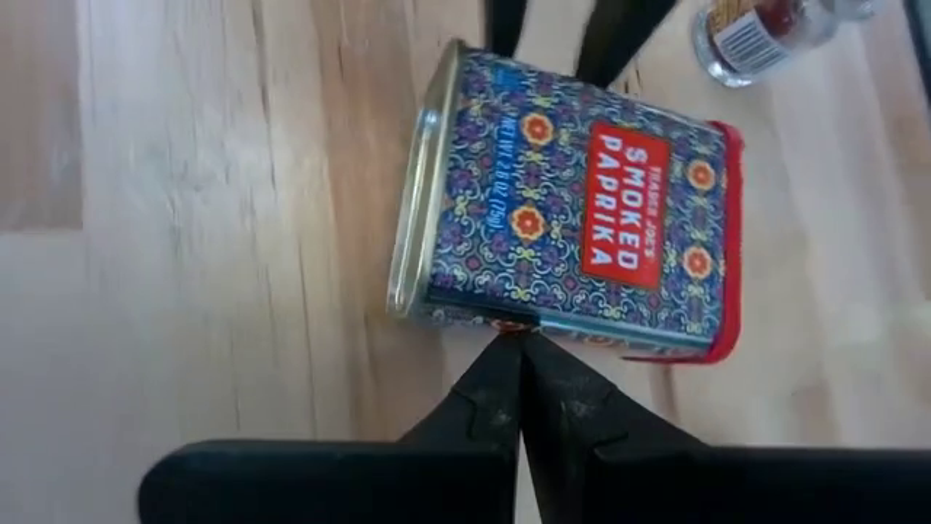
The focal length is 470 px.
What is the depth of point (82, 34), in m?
0.120
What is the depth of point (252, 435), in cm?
11.9
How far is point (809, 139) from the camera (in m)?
0.239
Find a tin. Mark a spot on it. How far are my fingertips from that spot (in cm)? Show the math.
Where the fingertips would meet: at (512, 348), depth ~ 11.0 cm
Tin: at (570, 220), depth ~ 10.0 cm
Forward = object depth - fingertip depth = 10.0 - 11.0 = -1.0 cm
Right of the fingertips ~ 1.2 cm
Down from the fingertips ~ -2.9 cm
Total distance = sqrt(forward**2 + right**2 + down**2) = sqrt((-1.0)**2 + 1.2**2 + (-2.9)**2) = 3.3 cm
